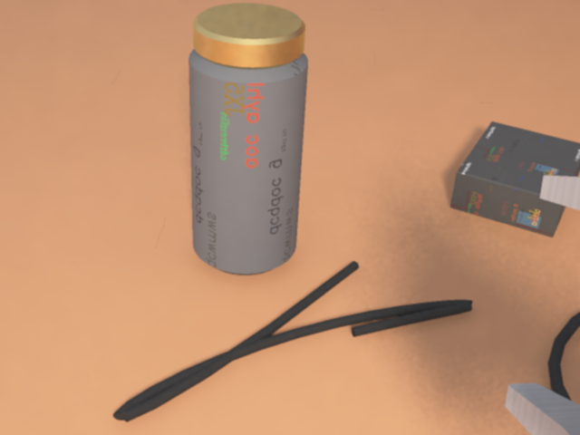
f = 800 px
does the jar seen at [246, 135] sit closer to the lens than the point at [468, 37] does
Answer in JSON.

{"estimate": true}

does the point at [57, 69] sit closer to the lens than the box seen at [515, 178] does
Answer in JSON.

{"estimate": false}

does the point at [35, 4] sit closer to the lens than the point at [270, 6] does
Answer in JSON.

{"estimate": false}

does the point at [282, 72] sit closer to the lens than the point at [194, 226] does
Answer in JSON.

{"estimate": true}

